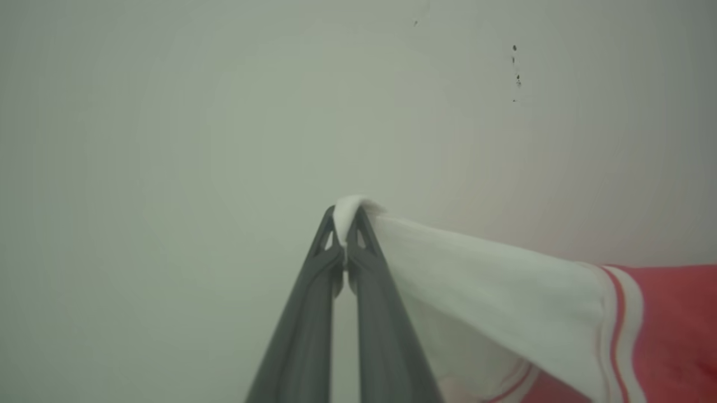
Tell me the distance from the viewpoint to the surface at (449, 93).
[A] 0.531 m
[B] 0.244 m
[B] 0.244 m

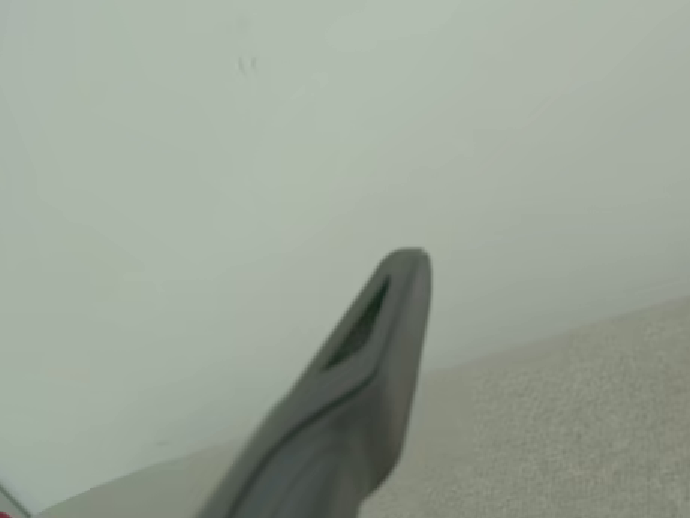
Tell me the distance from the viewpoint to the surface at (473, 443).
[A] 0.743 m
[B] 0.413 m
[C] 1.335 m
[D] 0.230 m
[B] 0.413 m

